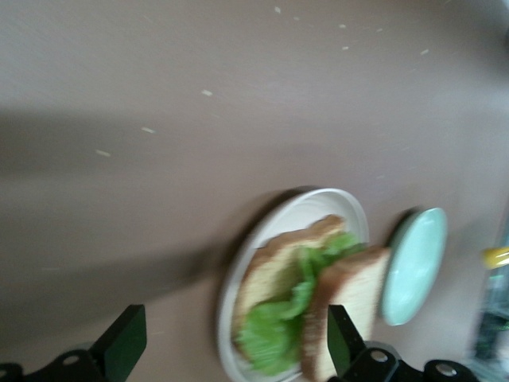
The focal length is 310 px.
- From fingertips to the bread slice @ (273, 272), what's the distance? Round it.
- Roughly 10 cm
